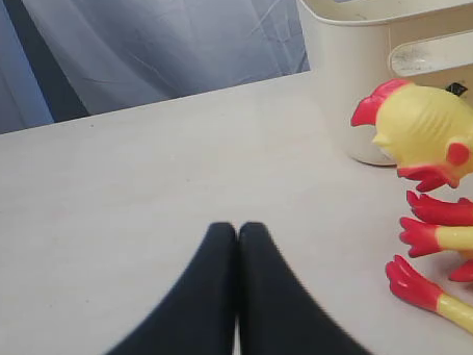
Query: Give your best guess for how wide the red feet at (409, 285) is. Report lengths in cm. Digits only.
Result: 2.0
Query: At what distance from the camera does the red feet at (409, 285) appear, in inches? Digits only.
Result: 12.7
